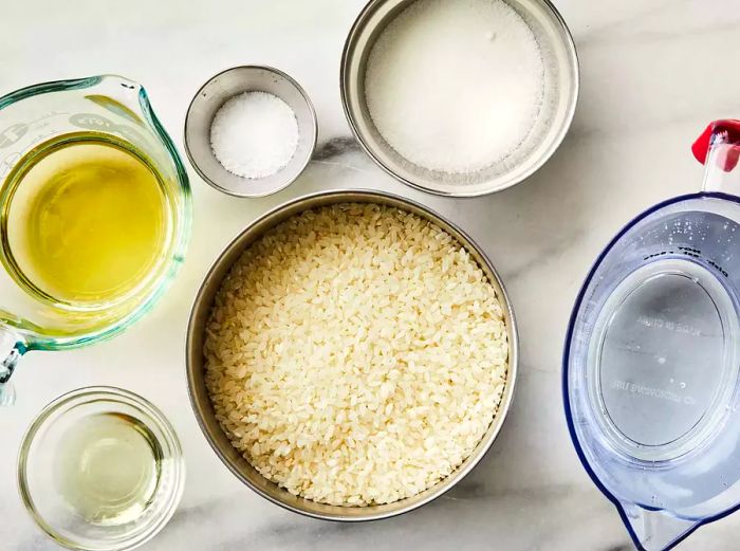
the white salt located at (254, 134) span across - 43 mm
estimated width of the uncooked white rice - 142 mm
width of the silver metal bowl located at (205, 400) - 153 mm
